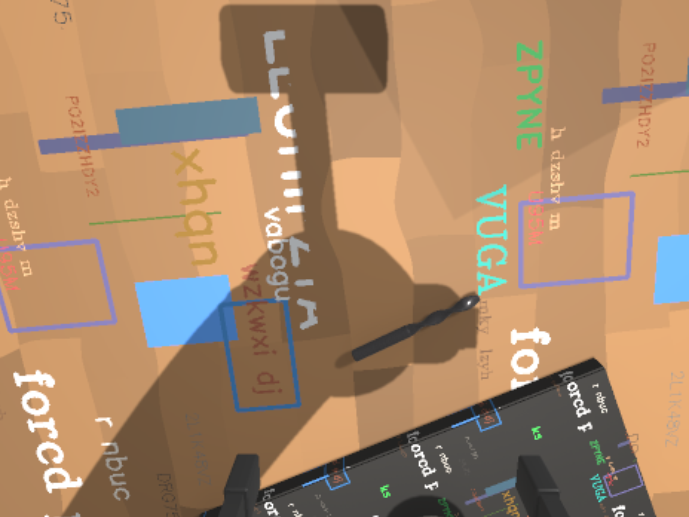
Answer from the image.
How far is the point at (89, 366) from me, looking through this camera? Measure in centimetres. Roughly 23.9cm.
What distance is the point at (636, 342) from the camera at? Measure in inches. Close to 9.2in.
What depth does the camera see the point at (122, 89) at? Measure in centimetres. 20.9cm from the camera.
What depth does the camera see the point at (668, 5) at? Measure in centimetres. Looks like 19.8cm.
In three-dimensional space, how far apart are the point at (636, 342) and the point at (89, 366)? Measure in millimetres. ~266mm
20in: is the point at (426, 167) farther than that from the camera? no
